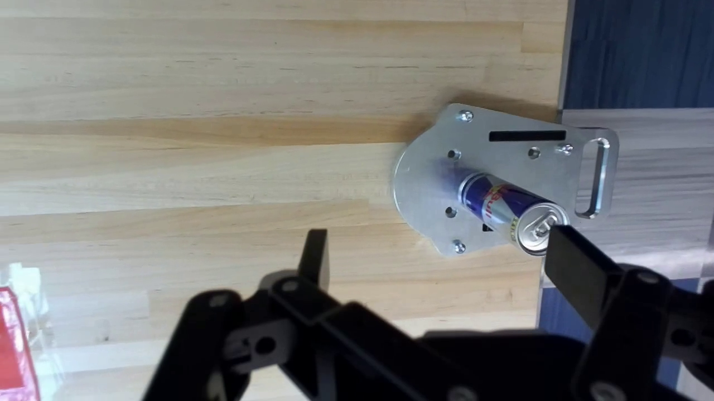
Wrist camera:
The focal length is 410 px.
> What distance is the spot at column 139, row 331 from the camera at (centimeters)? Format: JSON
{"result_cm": 49.7}
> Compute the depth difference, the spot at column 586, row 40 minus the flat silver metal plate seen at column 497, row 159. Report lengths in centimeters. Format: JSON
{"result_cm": 82.0}
